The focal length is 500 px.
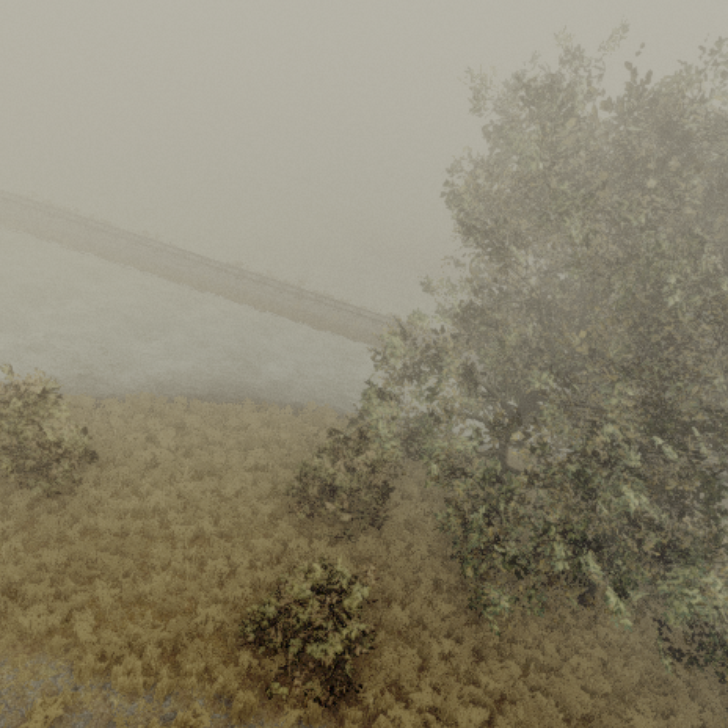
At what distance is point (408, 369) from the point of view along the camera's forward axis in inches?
680

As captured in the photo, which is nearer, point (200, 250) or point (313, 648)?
point (313, 648)

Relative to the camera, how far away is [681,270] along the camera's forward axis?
33.0 feet

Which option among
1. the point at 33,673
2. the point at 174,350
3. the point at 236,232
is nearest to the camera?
the point at 33,673

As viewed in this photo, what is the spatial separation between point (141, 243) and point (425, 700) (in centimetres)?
3154

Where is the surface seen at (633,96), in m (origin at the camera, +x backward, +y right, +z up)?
(-11.17, 6.19, 6.18)

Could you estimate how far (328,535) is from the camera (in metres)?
15.2

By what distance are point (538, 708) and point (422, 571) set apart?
4369mm

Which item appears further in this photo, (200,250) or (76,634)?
(200,250)

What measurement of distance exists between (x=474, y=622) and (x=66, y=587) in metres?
10.5

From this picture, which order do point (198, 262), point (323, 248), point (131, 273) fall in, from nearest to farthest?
point (131, 273) < point (198, 262) < point (323, 248)

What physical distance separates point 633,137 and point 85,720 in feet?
52.1

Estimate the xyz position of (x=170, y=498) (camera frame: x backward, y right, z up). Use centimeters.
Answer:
(-1440, -544, -372)

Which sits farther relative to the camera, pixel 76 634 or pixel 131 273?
pixel 131 273

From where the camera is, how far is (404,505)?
1794 centimetres

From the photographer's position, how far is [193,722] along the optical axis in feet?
31.6

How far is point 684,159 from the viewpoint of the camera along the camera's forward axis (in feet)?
35.3

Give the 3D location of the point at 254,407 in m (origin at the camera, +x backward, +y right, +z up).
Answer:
(-20.69, -4.45, -1.70)

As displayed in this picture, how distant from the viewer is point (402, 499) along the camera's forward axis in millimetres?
18834
